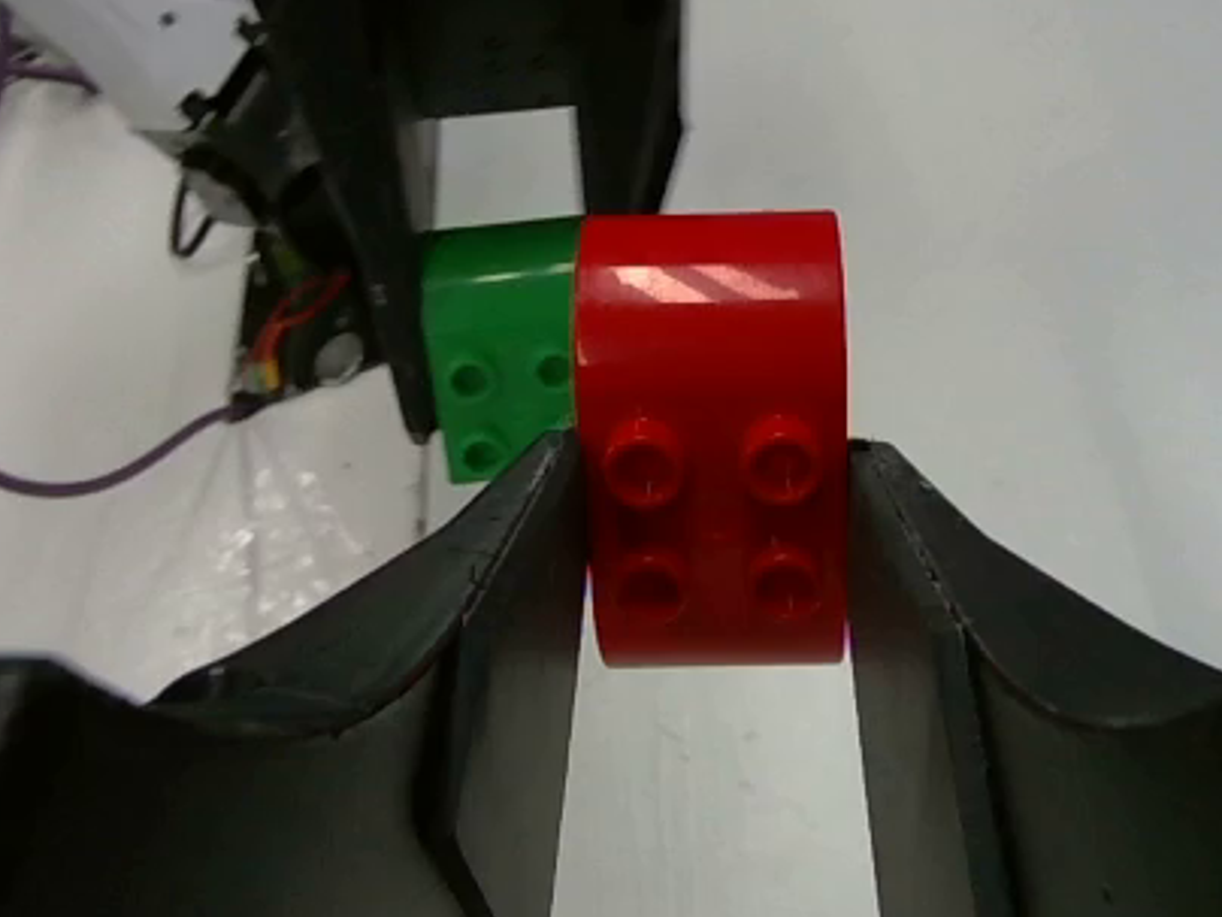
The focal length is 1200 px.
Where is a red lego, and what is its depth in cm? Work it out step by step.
Pixel: (709, 316)
Endpoints: (707, 215), (716, 660)
Apparent span = sqrt((716 - 707)^2 + (660 - 215)^2) = 445 px
True span: about 5.6 cm
Depth = focal length * true span / apparent span = 1200 * 5.6 / 445 = 15.1 cm
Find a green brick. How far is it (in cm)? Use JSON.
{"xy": [500, 276], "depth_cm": 21.7}
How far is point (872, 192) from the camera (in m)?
0.555
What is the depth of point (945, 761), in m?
0.075
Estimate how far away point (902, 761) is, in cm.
9.4
